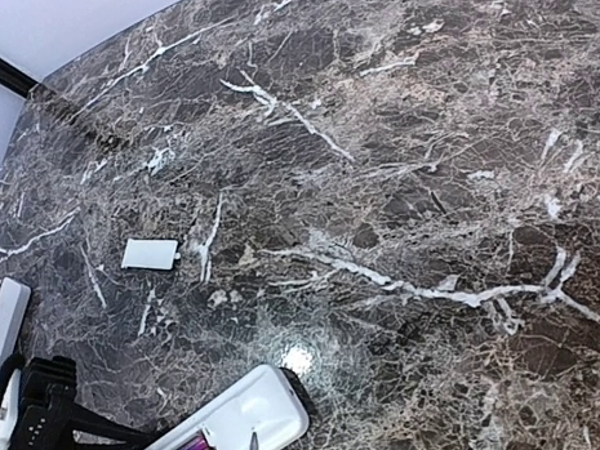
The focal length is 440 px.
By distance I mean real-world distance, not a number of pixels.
Prompt: I'd like to know the distance between the point at 530,308 and the point at 280,195.
Response: ~0.180 meters.

Prompt: How far back from the lens is the point at 581,18?
Response: ~0.250 meters.

Prompt: farther from camera: the point at 530,308 or the point at 168,437?
Response: The point at 168,437.

Prompt: Estimate, in the real 3D scene, the distance from the point at 559,50 to the point at 109,127.
Response: ~0.439 meters.

Prompt: i need the depth for the point at 559,50
Response: ~0.250 meters.

